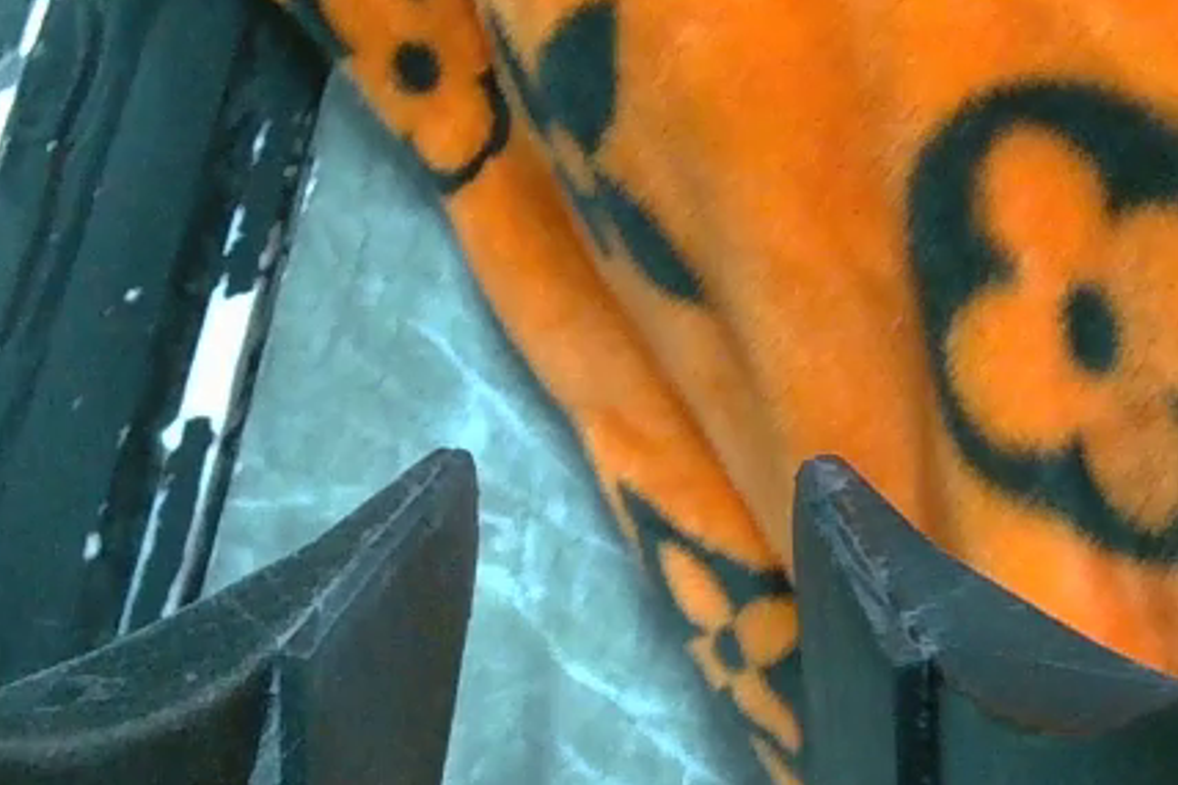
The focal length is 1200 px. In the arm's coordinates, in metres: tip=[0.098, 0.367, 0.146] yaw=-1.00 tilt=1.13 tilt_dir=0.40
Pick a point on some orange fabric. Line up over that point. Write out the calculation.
Orange fabric: pixel (1102, 92)
Going straight down, the gripper lands at: (469, 544)
Error right in the image ≈ 0.052 m
Error up in the image ≈ 0.047 m
Image right, in the arm's axes = (cos(yaw), sin(yaw)) = (cos(-1.00), sin(-1.00)) = (0.540, -0.841)
Image up, in the arm's axes = (-sin(yaw), cos(yaw)) = (0.841, 0.540)
Move = error right * image right + error up * image up = 0.052 * (0.540, -0.841) + 0.047 * (0.841, 0.540) = (0.068, -0.018) m
Target = tip + move = (0.098, 0.367) + (0.068, -0.018) = (0.166, 0.349) m
Length of the move = sqrt(0.068^2 + (-0.018)^2) = 0.070 m
Lined up already (within 0.02 m)? 0.070 >= 0.02, so no
